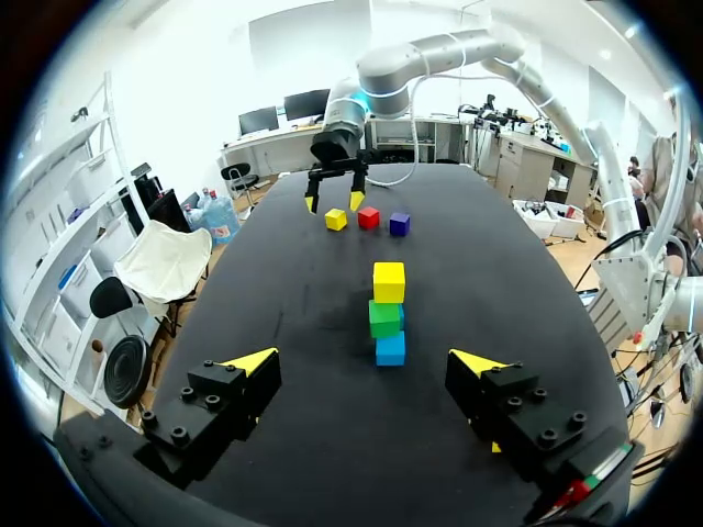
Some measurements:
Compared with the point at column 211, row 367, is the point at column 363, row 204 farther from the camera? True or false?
true
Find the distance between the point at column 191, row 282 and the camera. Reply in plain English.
Depth: 100.5cm.
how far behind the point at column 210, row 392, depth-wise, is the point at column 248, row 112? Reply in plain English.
Close to 233.0cm.
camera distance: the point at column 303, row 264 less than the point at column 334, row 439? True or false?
false
